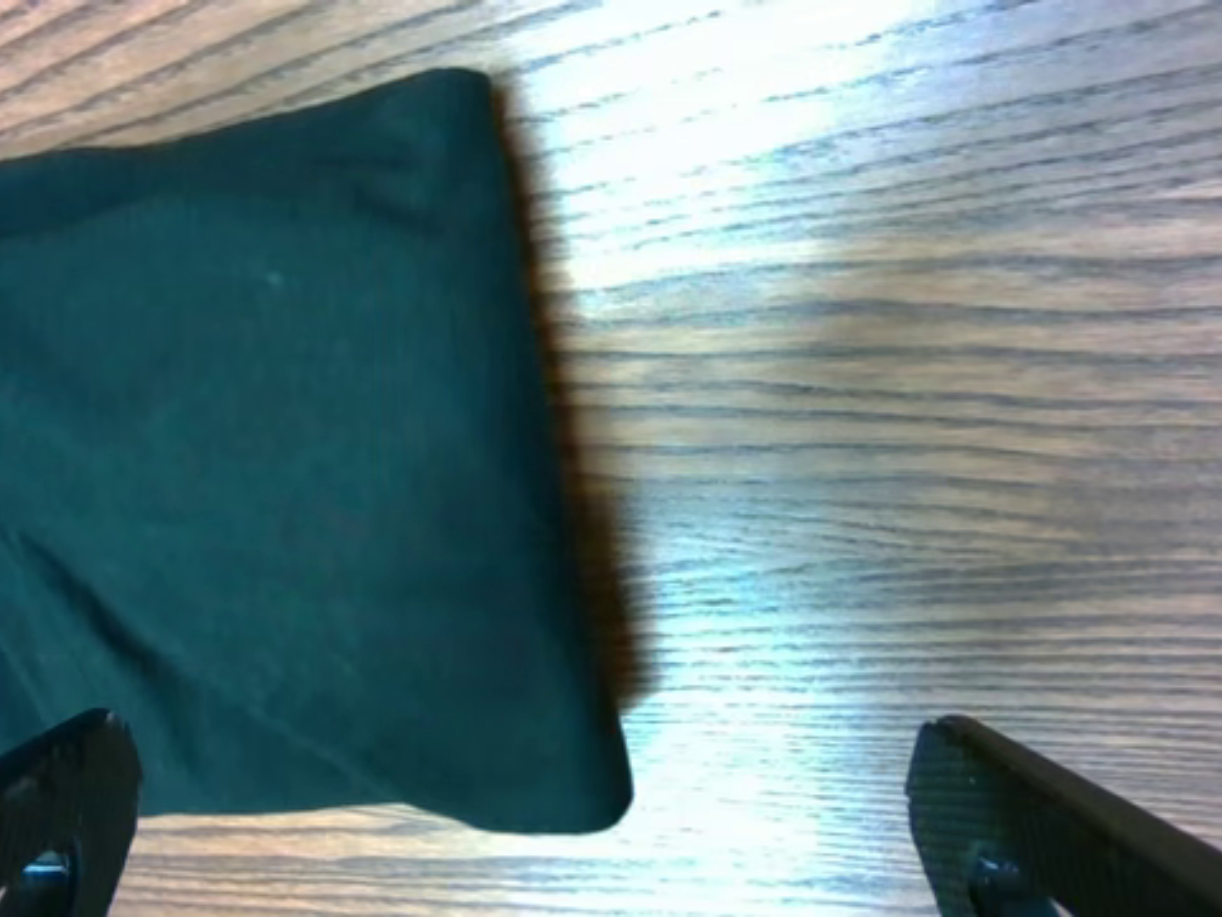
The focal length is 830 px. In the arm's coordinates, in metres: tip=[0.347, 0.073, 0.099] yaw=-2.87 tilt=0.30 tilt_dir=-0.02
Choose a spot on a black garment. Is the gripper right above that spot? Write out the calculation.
Black garment: pixel (136, 469)
Spot straight below the gripper: (656, 455)
Gap right in the image ≈ -0.136 m
Gap up in the image ≈ -0.013 m
Image right, in the arm's axes = (cos(yaw), sin(yaw)) = (cos(-2.87), sin(-2.87)) = (-0.963, -0.268)
Image up, in the arm's axes = (-sin(yaw), cos(yaw)) = (0.268, -0.963)
Move = gap right × image right + gap up × image up = -0.136 × (-0.963, -0.268) + (-0.013) × (0.268, -0.963) = (0.127, 0.049) m
New position = tip + move = (0.347, 0.073) + (0.127, 0.049) = (0.474, 0.122) m
Distance to move = √(0.127² + 0.049²) = 0.136 m
Lined up (within 0.02 m)? 0.136 ≥ 0.02, so no
